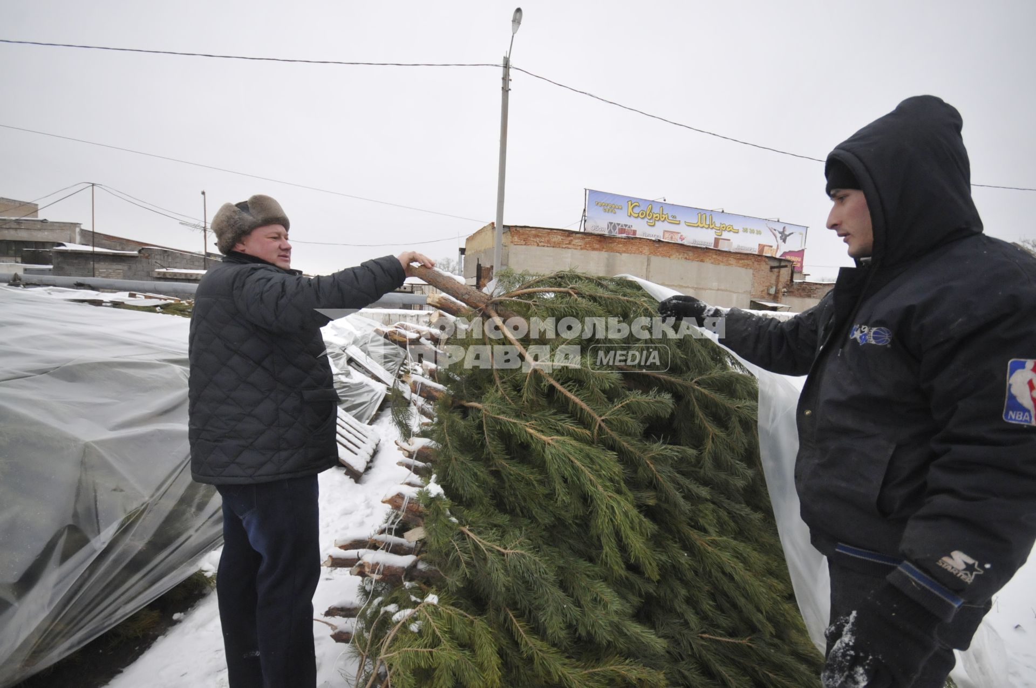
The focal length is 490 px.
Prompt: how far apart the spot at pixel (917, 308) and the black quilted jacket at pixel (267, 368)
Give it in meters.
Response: Around 2.11 m.

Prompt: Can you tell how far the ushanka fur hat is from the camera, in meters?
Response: Around 1.84 m.

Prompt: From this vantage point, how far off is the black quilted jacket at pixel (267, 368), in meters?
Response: Around 1.79 m.

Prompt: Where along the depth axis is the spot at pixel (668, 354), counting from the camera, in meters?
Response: Around 2.05 m.

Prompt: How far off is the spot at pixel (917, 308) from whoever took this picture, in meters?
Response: Around 1.39 m.

